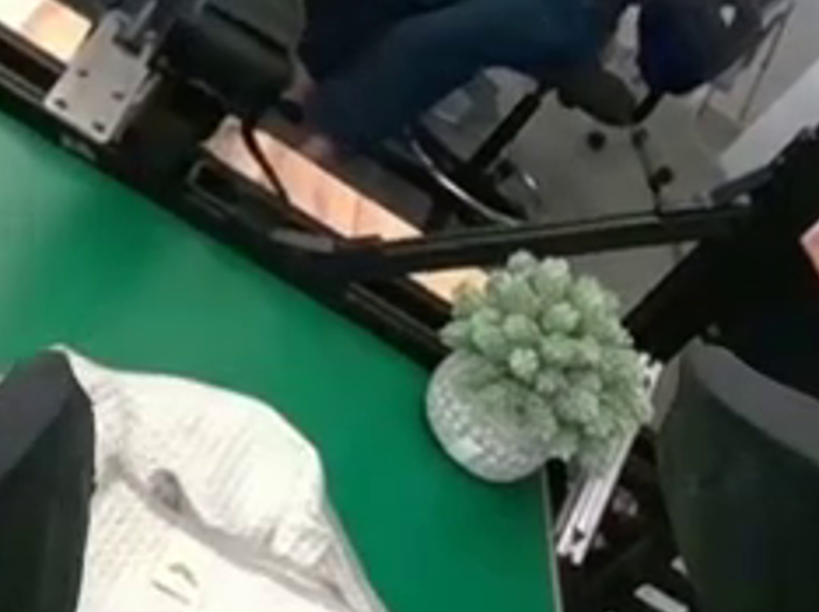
Hit the green spiky plant ball from its right side, as seen in the image: would it move toward the picture's middle?
yes
Scanning the photo from its left edge to its right, does the centre come after or before the green spiky plant ball?
before
